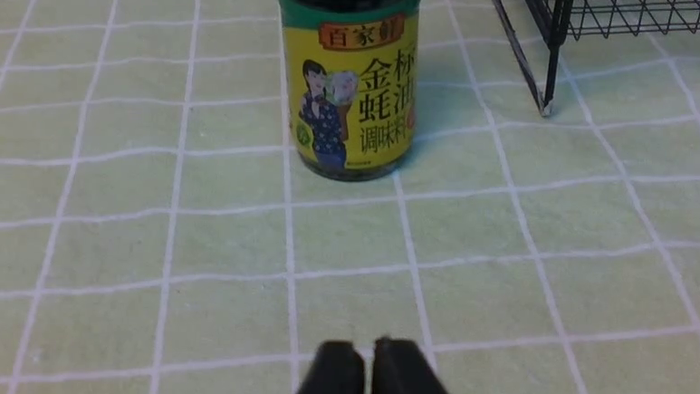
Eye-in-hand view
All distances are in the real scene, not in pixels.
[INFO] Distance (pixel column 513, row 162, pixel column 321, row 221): 95 mm.
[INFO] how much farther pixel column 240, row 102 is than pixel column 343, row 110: 76 mm.
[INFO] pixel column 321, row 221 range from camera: 349 mm.
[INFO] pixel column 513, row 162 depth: 377 mm.
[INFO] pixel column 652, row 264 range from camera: 330 mm.
